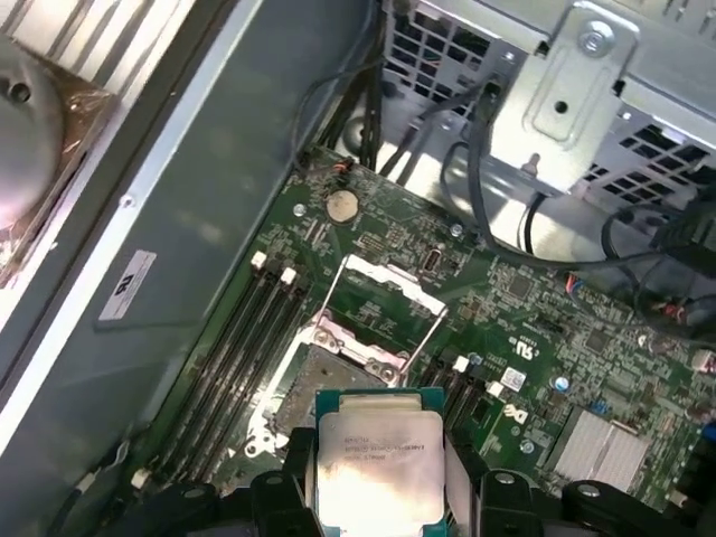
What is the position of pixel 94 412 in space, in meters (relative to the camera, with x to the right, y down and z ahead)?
(-0.119, 0.064, 0.201)

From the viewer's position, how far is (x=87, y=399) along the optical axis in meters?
0.188

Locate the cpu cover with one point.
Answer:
(405, 285)

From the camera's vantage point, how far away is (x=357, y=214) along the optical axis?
0.282m

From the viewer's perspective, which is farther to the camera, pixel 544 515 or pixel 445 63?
pixel 445 63

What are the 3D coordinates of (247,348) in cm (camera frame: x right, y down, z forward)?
(-6.6, 4.6, 27.4)

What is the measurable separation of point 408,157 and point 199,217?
0.158m

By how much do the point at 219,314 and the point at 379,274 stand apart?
104mm

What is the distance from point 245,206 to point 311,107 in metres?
0.074

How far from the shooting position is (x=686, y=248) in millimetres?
215

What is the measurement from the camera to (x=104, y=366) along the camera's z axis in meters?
0.185

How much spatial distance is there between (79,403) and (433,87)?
0.255 m

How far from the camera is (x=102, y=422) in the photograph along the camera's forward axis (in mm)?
216

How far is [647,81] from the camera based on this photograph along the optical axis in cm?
20.4

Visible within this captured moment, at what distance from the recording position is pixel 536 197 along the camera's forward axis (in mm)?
295

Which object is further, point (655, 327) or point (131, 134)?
point (655, 327)

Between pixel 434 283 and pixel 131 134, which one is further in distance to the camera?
pixel 434 283

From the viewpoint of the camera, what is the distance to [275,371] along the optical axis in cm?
27.6

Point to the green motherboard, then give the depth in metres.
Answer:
[538,370], 0.275 metres
